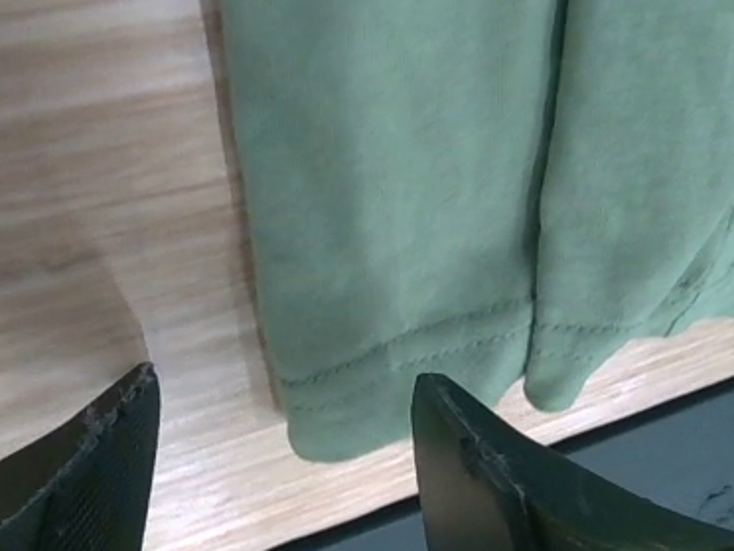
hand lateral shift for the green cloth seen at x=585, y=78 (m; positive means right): 0.05
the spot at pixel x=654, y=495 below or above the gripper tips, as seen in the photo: below
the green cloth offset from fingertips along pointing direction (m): 0.04
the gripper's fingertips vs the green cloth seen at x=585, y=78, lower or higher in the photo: lower
